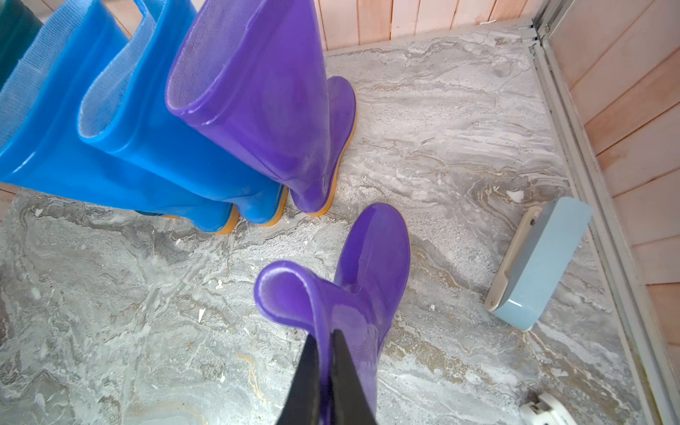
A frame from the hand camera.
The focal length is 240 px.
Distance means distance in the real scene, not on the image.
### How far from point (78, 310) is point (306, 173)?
About 0.491 meters.

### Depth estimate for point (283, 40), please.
About 0.180 meters.

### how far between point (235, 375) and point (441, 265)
About 0.326 meters.

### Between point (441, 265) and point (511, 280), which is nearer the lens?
Point (511, 280).

